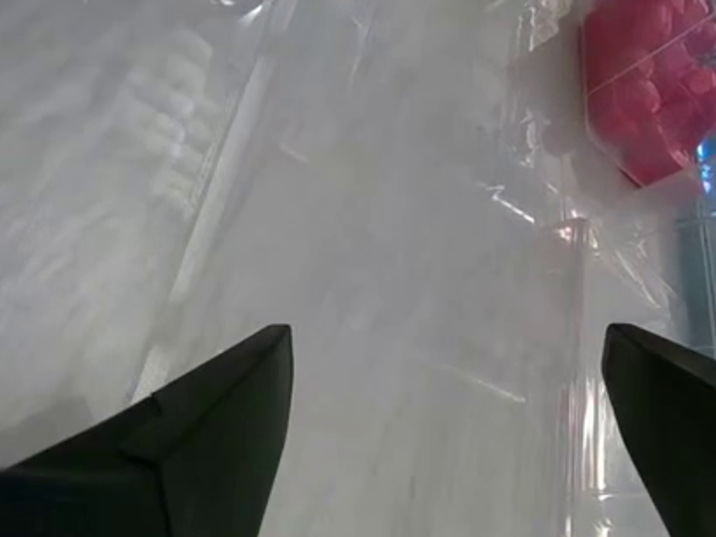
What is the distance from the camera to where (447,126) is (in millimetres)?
286

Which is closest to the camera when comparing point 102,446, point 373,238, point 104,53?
point 102,446

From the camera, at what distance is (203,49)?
0.204 meters

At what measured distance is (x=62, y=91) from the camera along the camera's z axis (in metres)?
0.168

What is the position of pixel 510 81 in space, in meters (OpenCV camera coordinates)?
(0.093, -0.114, 0.338)

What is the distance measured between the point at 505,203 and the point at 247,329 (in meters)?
0.171

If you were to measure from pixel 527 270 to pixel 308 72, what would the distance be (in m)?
0.152

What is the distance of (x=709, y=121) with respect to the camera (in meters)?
0.370

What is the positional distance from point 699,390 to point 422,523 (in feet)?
0.516

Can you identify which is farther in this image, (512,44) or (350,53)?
(512,44)

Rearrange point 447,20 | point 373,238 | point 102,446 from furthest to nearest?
point 447,20
point 373,238
point 102,446

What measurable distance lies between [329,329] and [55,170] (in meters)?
0.100

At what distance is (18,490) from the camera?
0.041 metres

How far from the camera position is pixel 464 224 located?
0.273m

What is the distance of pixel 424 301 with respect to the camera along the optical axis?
242 mm

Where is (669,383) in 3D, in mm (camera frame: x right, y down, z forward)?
(46, 17, 81)

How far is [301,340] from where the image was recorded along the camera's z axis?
198mm

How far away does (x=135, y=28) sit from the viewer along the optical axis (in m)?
0.189

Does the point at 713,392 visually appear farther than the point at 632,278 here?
No

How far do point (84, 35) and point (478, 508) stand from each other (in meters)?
0.222

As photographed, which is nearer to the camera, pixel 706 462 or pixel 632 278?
pixel 706 462

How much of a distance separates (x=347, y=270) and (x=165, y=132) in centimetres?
8.1

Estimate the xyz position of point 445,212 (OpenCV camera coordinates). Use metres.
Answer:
(0.042, -0.027, 0.266)
